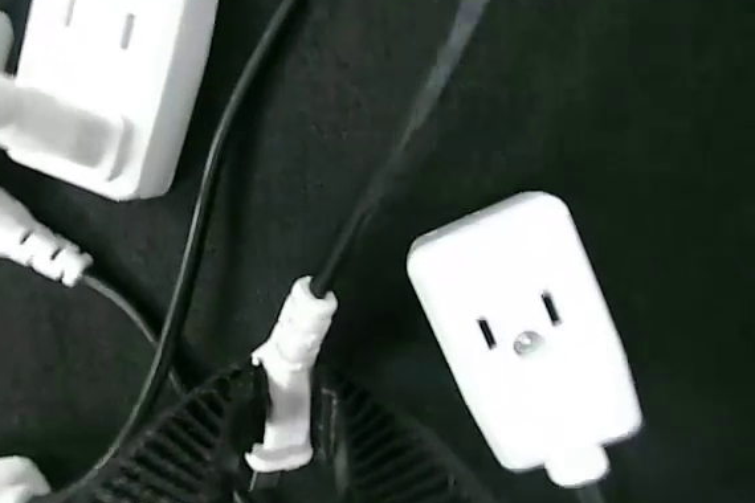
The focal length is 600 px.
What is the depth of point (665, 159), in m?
0.11
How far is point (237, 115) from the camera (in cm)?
12.5
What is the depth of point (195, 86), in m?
0.12
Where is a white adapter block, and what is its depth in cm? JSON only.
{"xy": [503, 278], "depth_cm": 10.7}
